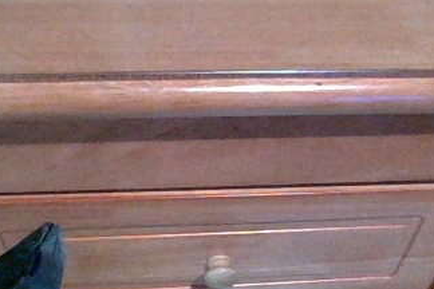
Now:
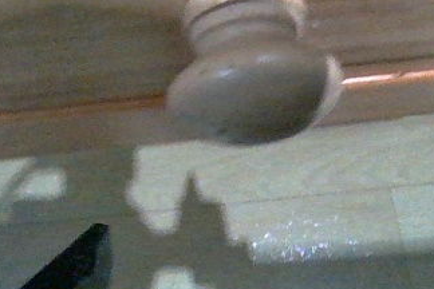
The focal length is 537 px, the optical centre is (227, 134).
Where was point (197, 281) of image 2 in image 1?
out of view
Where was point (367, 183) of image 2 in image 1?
out of view
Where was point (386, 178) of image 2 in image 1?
out of view
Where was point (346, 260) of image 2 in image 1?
out of view
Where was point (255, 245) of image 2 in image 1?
out of view
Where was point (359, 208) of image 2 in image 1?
out of view
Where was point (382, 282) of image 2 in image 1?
out of view
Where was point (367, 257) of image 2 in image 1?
out of view
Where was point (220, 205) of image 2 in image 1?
out of view
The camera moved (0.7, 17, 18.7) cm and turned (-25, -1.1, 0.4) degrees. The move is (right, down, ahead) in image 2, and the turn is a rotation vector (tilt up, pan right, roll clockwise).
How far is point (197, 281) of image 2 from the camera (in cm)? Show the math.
Match in image 1: out of view, so can't triangulate
Depth: about 45.7 cm
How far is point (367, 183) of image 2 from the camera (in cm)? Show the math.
Match in image 1: out of view, so can't triangulate
Depth: about 49.4 cm
